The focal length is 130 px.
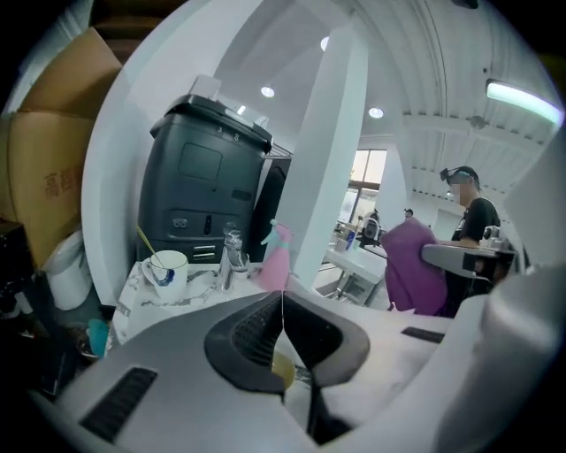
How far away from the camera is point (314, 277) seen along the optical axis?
2.302 feet

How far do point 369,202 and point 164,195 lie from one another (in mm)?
6214

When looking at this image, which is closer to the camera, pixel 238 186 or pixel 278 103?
pixel 238 186

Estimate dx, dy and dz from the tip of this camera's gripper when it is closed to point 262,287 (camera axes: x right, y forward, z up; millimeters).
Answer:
(-66, 267, -132)

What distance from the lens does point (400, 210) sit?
3.976m

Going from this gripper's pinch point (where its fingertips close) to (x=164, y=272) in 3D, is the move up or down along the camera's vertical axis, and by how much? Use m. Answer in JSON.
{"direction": "down", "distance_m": 0.034}

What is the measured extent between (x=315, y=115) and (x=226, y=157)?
0.482 metres

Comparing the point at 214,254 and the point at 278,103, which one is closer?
the point at 214,254

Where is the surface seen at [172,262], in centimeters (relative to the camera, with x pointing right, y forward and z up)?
(-23.7, 24.0, -7.9)

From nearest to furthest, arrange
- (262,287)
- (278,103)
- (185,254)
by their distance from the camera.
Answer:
(262,287) → (185,254) → (278,103)

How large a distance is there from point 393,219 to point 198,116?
5855mm

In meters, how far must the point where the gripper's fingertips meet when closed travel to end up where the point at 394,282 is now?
0.164

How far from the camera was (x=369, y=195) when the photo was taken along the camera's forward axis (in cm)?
499.5

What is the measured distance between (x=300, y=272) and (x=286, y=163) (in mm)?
710

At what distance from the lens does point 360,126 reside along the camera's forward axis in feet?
1.779

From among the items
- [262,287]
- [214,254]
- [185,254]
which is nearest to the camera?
[262,287]

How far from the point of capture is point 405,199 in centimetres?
383.6

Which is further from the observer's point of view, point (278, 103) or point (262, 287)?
point (278, 103)

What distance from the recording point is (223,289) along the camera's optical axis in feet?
1.012

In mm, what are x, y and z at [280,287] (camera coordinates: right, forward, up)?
(-3, 380, -186)

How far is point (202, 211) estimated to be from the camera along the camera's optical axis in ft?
1.671

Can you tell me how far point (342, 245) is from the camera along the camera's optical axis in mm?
1019

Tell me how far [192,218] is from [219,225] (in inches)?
5.09

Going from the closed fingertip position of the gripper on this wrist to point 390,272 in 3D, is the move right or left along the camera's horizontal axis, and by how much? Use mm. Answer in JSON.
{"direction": "right", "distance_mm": 153}

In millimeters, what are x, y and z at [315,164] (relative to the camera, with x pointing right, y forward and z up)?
(143, 531, 265)

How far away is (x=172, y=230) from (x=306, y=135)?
746 millimetres

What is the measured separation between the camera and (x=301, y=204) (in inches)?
22.63
